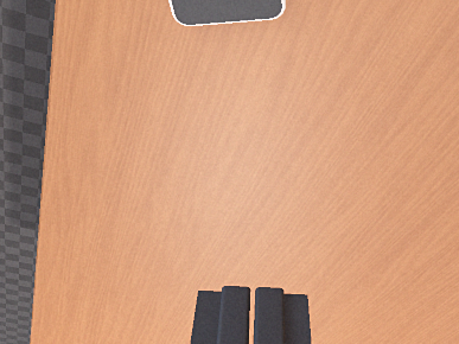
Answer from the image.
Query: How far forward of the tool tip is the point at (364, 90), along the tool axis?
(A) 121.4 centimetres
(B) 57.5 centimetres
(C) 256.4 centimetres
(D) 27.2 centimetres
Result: D
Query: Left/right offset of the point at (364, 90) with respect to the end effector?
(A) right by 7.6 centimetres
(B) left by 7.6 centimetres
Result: A
